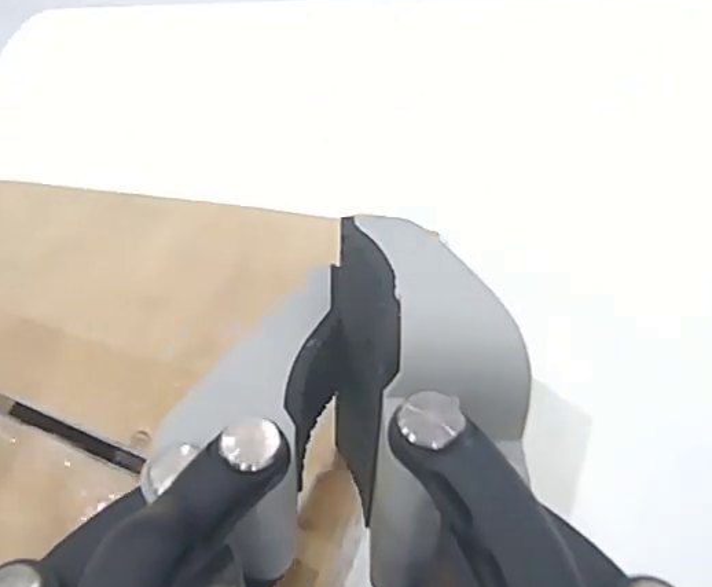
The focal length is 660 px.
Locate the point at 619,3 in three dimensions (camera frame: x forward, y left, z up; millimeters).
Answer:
(457, -184, 206)

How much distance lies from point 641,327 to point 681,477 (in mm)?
82

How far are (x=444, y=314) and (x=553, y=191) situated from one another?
360 millimetres

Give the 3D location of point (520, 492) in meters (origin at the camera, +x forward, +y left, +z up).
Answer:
(0.076, -0.018, -0.023)

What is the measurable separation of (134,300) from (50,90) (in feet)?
1.863

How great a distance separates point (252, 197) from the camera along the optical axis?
539 mm

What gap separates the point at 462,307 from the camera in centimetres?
8.9

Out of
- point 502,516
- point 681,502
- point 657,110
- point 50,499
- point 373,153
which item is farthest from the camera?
point 373,153

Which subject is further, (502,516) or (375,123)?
(375,123)

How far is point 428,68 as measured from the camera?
1.683 ft

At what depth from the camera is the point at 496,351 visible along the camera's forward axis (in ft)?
0.287

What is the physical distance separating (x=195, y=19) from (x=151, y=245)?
0.457 m

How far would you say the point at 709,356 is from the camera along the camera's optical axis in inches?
13.57

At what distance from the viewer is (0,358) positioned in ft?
1.086

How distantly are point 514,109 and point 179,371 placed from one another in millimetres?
307

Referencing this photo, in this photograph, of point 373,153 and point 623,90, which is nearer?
point 623,90

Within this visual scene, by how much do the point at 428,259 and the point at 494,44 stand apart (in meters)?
0.447

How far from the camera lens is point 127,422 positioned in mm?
277

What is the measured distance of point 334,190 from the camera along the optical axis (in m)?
0.503

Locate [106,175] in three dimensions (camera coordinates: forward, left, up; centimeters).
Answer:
(63.7, 24.9, 11.5)

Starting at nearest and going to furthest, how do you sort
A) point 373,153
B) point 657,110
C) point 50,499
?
point 50,499
point 657,110
point 373,153

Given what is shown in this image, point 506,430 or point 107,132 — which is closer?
point 506,430

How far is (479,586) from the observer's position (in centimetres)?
7.1
